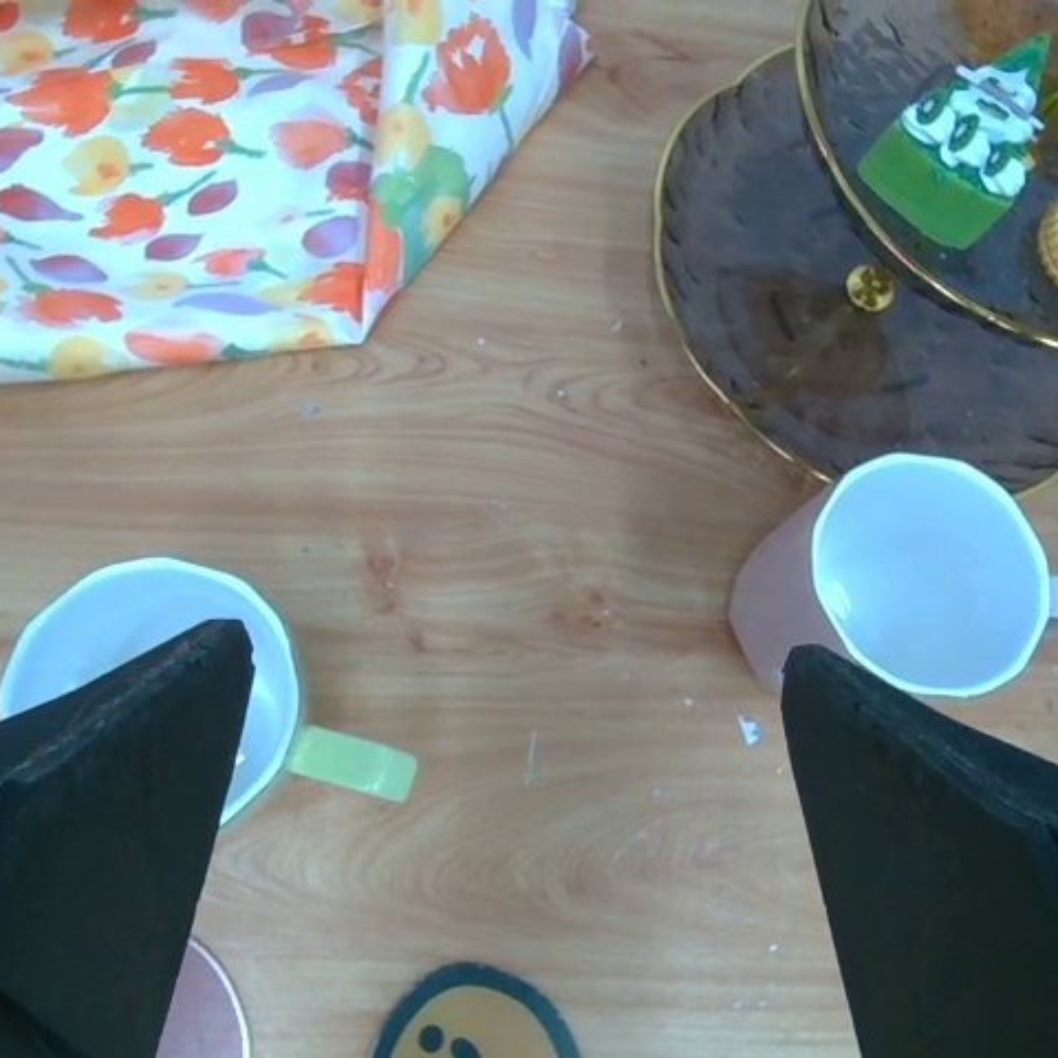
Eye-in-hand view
Viewed in portrait after an anticlockwise quarter-turn, does the green cake lie toward the top or bottom?
top

Which half of the photo would you search to find the green cake, right or left?
right

